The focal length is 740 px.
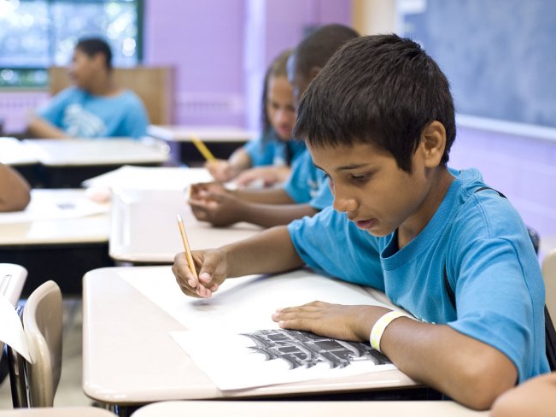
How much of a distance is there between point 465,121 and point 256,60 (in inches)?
107

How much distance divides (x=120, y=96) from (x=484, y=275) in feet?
11.9

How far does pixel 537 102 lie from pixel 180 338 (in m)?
2.44

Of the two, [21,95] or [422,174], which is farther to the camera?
[21,95]

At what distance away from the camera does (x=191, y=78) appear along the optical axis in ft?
20.9

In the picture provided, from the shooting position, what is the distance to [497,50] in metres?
3.31

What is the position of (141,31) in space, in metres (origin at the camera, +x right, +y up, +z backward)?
(-1.16, 1.51, -6.24)

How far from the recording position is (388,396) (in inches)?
36.6

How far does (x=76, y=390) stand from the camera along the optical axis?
2.30 metres

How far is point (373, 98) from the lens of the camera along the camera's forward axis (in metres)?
1.01

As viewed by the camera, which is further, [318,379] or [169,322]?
[169,322]

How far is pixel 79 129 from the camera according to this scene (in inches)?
164

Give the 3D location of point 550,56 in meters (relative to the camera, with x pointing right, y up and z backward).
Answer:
(1.09, 0.61, -2.95)

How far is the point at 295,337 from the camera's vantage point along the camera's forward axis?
105 cm

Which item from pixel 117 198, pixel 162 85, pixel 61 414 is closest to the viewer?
pixel 61 414

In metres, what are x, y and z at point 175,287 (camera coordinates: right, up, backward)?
(-0.18, -0.14, -1.31)

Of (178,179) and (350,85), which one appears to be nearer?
(350,85)

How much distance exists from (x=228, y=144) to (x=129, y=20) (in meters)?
2.42

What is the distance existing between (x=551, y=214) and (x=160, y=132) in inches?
95.7

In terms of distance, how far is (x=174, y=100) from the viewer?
495 centimetres

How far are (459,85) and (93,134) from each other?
2013 millimetres

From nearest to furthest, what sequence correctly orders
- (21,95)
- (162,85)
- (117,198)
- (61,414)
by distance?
1. (61,414)
2. (117,198)
3. (162,85)
4. (21,95)

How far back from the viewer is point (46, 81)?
6.15 metres
